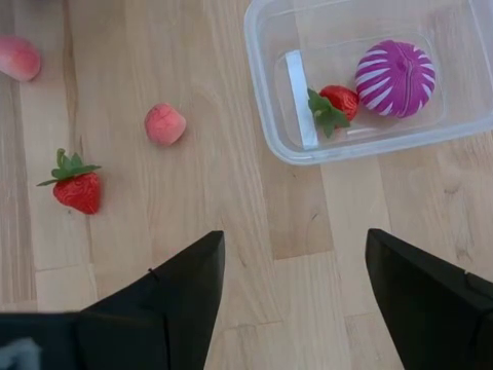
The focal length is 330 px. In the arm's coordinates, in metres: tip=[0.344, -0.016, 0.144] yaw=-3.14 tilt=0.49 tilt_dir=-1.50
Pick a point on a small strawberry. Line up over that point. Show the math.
Small strawberry: at (77, 189)
Spot straight below the gripper: (282, 234)
Error right in the picture ≈ -0.149 m
Error up in the picture ≈ 0.031 m
Picture right, in the arm's axes = (cos(yaw), sin(yaw)) = (cos(-3.14), sin(-3.14)) = (-1.000, -0.002)
Picture up, in the arm's axes = (-sin(yaw), cos(yaw)) = (0.002, -1.000)
Move = error right · picture right + error up · picture up = -0.149 · (-1.000, -0.002) + 0.031 · (0.002, -1.000) = (0.149, -0.031) m
Goal = tip + move = (0.344, -0.016) + (0.149, -0.031) = (0.493, -0.047) m
Distance to move = √(0.149² + (-0.031)²) = 0.152 m
Lined up before moving (within 0.02 m)? 0.152 ≥ 0.02, so no
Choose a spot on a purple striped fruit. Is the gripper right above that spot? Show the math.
Purple striped fruit: at (396, 76)
Spot straight below the gripper: (282, 234)
Error right in the picture ≈ 0.078 m
Error up in the picture ≈ 0.108 m
Picture right, in the arm's axes = (cos(yaw), sin(yaw)) = (cos(-3.14), sin(-3.14)) = (-1.000, -0.002)
Picture up, in the arm's axes = (-sin(yaw), cos(yaw)) = (0.002, -1.000)
Move = error right · picture right + error up · picture up = 0.078 · (-1.000, -0.002) + 0.108 · (0.002, -1.000) = (-0.078, -0.108) m
Goal = tip + move = (0.344, -0.016) + (-0.078, -0.108) = (0.266, -0.124) m
Distance to move = √((-0.078)² + (-0.108)²) = 0.133 m
Lined up (within 0.02 m)? 0.133 ≥ 0.02, so no
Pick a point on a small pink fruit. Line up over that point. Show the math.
Small pink fruit: at (15, 58)
Spot straight below the gripper: (282, 234)
Error right in the picture ≈ -0.204 m
Error up in the picture ≈ 0.132 m
Picture right, in the arm's axes = (cos(yaw), sin(yaw)) = (cos(-3.14), sin(-3.14)) = (-1.000, -0.002)
Picture up, in the arm's axes = (-sin(yaw), cos(yaw)) = (0.002, -1.000)
Move = error right · picture right + error up · picture up = -0.204 · (-1.000, -0.002) + 0.132 · (0.002, -1.000) = (0.204, -0.132) m
Goal = tip + move = (0.344, -0.016) + (0.204, -0.132) = (0.548, -0.148) m
Distance to move = √(0.204² + (-0.132)²) = 0.243 m
Lined up before moving (within 0.02 m)? 0.243 ≥ 0.02, so no
